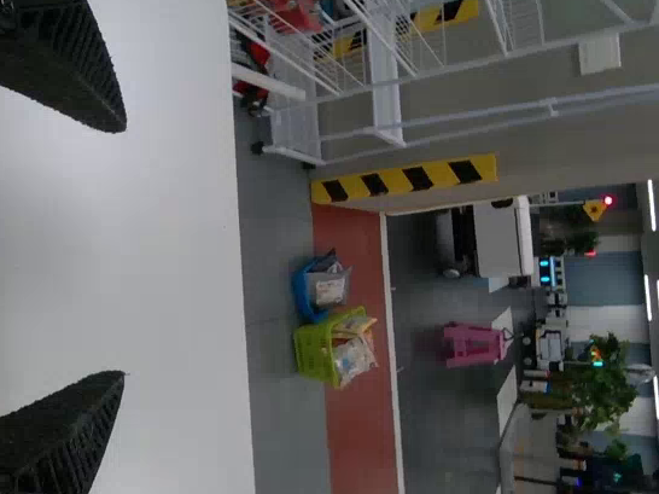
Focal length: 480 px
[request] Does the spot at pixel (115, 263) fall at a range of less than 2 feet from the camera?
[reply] Yes.
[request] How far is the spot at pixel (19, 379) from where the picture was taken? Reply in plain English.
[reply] The spot at pixel (19, 379) is at a depth of 0.7 feet.
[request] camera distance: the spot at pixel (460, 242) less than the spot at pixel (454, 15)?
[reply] No.
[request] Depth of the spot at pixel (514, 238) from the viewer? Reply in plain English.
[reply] The camera is separated from the spot at pixel (514, 238) by 12.4 feet.
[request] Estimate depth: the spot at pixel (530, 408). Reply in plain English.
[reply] In camera coordinates, the spot at pixel (530, 408) has a depth of 25.7 feet.
